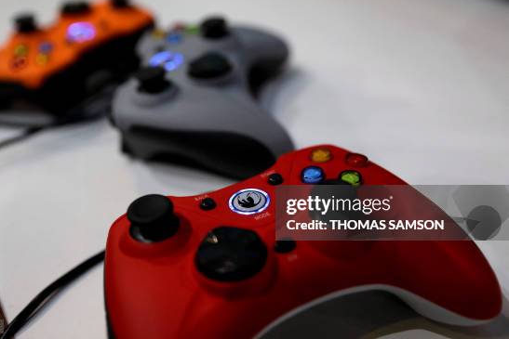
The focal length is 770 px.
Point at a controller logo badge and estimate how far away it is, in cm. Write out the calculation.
Location: (248, 202)
Endpoints: (228, 203), (269, 199)
Span in pixels = √((269 − 228)² + (203 − 199)²) = 41 px
Actual span ≈ 2.0 cm
Distance = focal length × actual span / span in pixels = 770 × 2.0 / 41 = 37.6 cm
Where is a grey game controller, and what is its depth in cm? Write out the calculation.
Location: (204, 99)
Endpoints: (113, 107), (282, 68)
Span in pixels = √((282 − 113)² + (107 − 68)²) = 173 px
Actual span ≈ 10.0 cm
Distance = focal length × actual span / span in pixels = 770 × 10.0 / 173 = 44.5 cm
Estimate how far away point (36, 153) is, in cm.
49.0
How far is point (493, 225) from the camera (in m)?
0.378
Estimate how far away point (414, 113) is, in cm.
47.8
